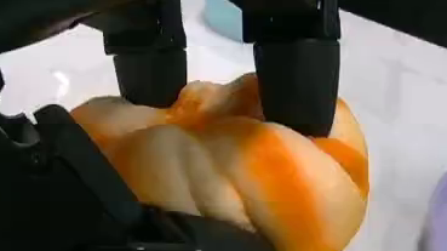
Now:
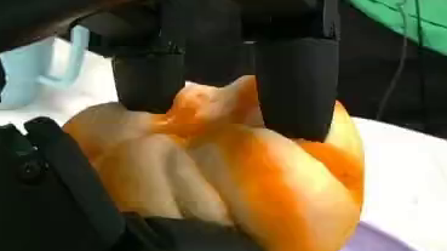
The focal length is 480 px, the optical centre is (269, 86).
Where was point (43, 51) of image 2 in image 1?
out of view
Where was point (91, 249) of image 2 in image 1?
on the gripper
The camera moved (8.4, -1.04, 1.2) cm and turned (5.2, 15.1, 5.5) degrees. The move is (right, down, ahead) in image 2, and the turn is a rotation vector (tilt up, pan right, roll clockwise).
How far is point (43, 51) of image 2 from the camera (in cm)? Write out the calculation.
Match in image 1: out of view, so can't triangulate
Depth by eye ≈ 36.2 cm
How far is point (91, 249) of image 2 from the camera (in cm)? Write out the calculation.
Match in image 1: it moves with the camera, so can't triangulate
Depth by eye ≈ 8.1 cm
